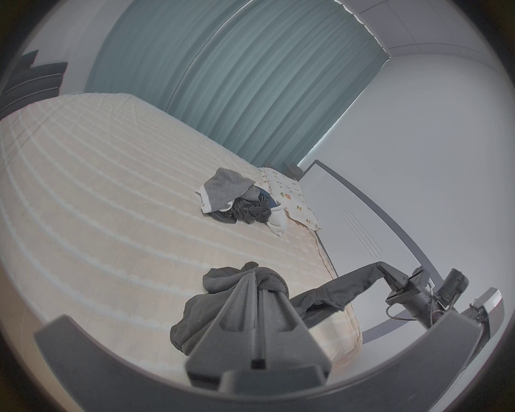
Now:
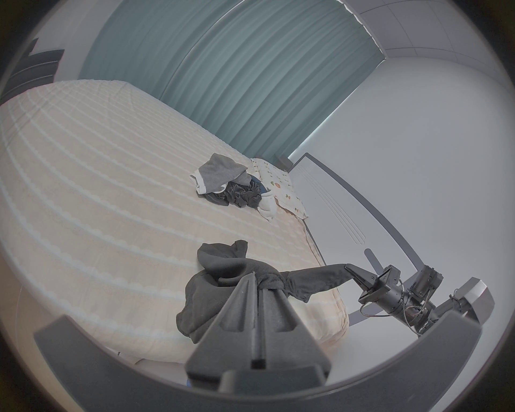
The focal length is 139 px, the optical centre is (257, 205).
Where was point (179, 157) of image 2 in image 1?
[183, 172]
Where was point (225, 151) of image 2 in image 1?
[233, 162]
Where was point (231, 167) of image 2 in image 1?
[237, 182]
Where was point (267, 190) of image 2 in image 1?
[277, 204]
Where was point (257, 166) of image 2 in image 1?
[266, 176]
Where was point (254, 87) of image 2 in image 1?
[260, 95]
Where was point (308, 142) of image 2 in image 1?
[318, 148]
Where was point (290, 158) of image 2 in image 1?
[299, 165]
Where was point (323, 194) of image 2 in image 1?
[335, 203]
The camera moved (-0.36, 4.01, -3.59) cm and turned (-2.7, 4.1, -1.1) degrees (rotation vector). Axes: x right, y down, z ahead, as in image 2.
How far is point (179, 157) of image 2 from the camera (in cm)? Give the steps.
Match in image 1: (183, 172)
Lens distortion: too large to triangulate
Depth ≈ 55.3 cm
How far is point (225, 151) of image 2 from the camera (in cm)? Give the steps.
Match in image 1: (233, 162)
Lens distortion: small
Without the rotation = (233, 162) rotated by (2.7, -4.1, 1.1) degrees = (223, 153)
Parallax in x = 223 - 225 = -2 px, too small to triangulate
Depth ≈ 106.4 cm
